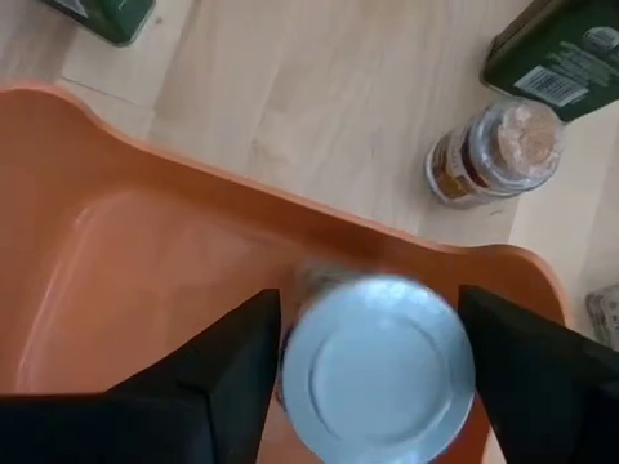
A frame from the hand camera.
(1) Estimate the distance from the camera to the surface at (512,133). Use centimeters.
Solution: 15.7 centimeters.
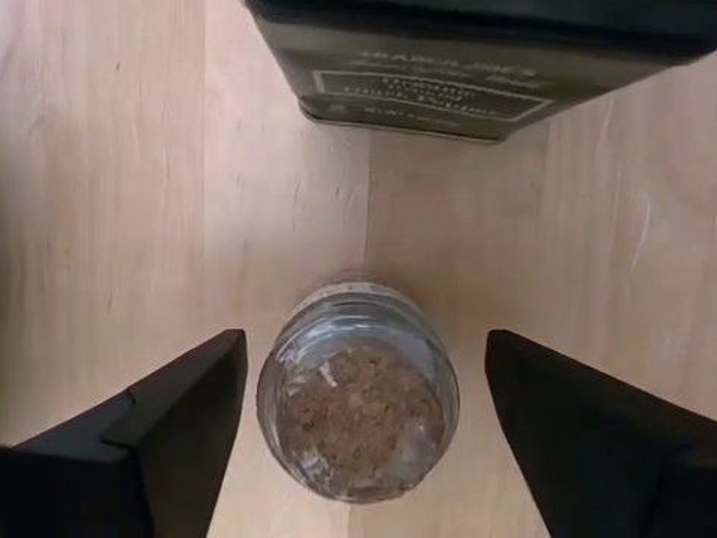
(2) Estimate the distance from the camera to the surface at (23,123). Use centimeters.
Solution: 12.9 centimeters.
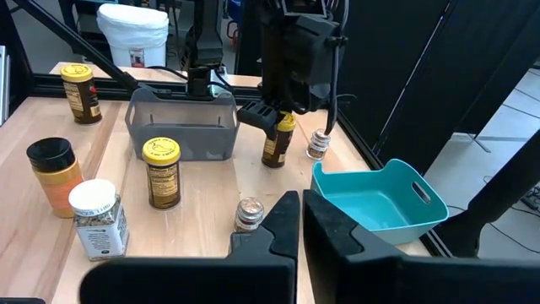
(3) Estimate the distance from the camera to the surface at (54,203). Use centimeters.
Solution: 36.4 centimeters.
